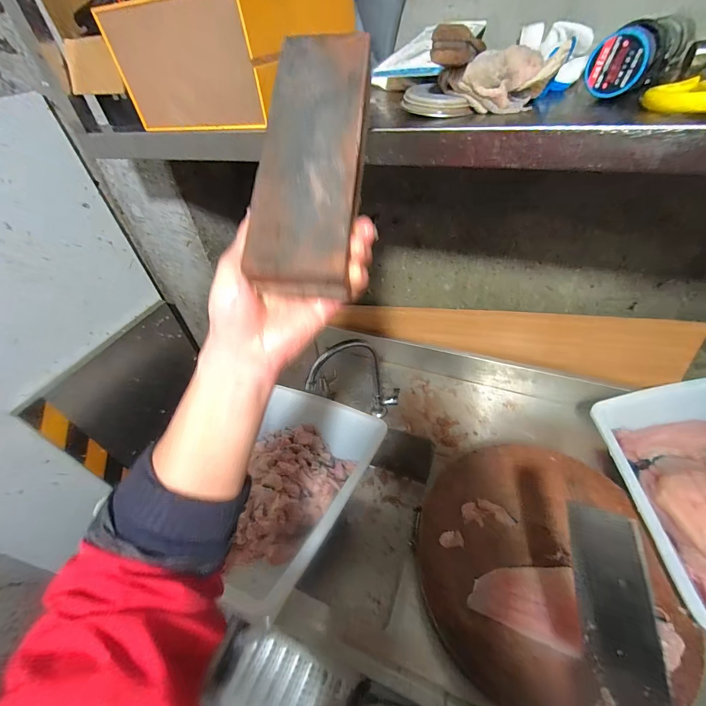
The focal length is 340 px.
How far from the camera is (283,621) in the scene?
615mm

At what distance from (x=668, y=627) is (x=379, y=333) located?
34.02 inches

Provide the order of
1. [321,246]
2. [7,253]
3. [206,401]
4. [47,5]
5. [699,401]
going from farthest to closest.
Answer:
[699,401] → [7,253] → [47,5] → [206,401] → [321,246]

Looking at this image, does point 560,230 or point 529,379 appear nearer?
point 560,230

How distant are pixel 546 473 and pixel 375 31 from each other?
863 mm

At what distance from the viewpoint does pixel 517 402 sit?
3.070 ft

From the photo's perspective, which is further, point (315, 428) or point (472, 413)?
point (315, 428)

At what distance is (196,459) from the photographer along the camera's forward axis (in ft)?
0.84

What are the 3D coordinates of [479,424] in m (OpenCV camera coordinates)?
(0.333, 0.189, 0.884)

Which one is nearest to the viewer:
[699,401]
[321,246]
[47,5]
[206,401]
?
[321,246]

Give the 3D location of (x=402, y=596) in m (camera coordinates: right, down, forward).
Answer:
(0.092, 0.456, 0.630)

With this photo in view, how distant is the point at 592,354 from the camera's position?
2.748 feet

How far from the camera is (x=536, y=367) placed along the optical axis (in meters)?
0.96

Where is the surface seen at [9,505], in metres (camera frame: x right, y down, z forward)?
(-0.721, 0.320, 0.706)

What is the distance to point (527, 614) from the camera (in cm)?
52.3

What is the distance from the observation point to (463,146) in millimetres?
322

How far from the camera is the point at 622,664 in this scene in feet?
1.03

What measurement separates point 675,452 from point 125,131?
1.19 meters

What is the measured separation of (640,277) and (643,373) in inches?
9.97

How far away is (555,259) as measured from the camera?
0.70 meters

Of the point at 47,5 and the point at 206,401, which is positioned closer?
the point at 206,401

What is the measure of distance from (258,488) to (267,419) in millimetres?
283

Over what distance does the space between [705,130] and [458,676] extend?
0.74m
